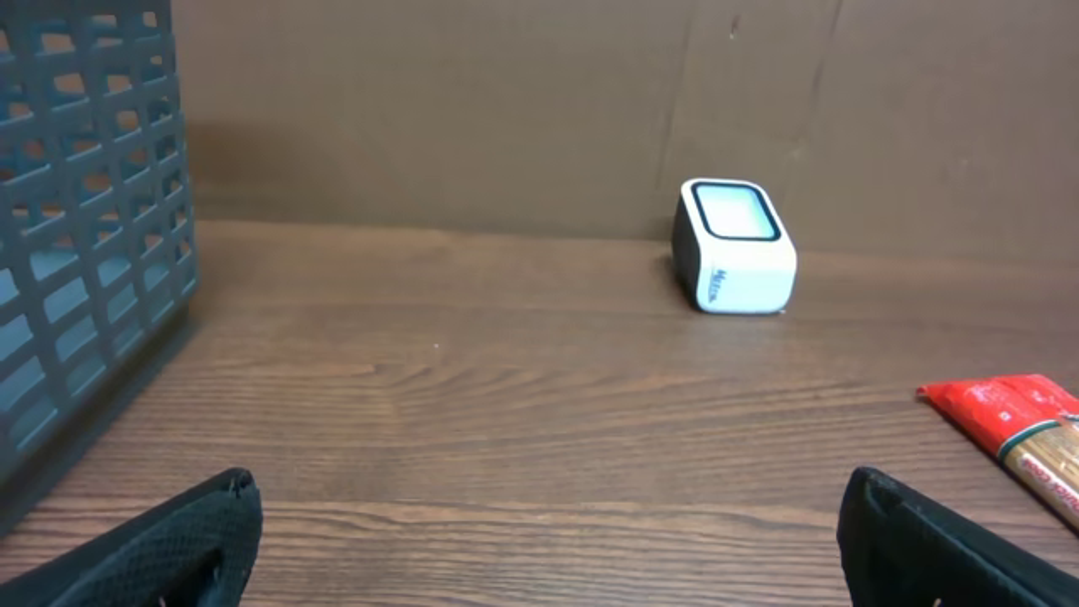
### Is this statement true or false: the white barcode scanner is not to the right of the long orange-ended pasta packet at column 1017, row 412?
true

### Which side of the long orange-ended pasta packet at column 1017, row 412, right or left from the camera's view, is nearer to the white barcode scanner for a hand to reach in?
left

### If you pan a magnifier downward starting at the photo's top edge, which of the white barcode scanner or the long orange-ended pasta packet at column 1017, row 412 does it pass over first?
the white barcode scanner

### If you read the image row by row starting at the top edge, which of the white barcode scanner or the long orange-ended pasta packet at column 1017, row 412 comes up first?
the white barcode scanner

